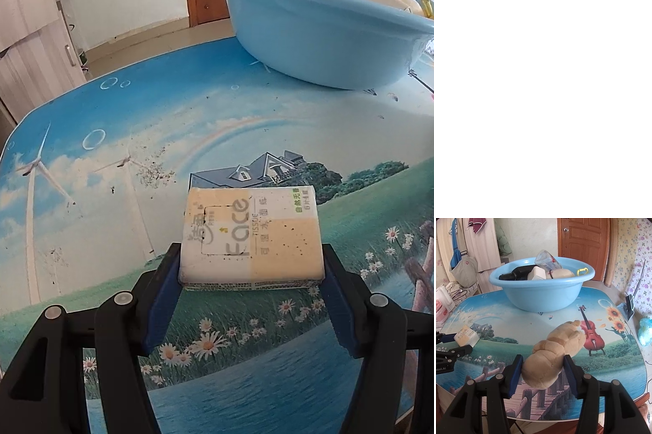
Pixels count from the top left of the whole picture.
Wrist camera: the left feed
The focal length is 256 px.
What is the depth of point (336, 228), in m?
0.136
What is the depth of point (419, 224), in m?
0.136
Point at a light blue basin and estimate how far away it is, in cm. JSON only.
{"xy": [310, 44], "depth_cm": 16.1}
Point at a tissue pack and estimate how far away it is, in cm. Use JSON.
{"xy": [252, 237], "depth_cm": 10.8}
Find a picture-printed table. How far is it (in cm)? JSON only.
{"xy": [122, 161], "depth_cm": 16.1}
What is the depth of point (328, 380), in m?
0.090
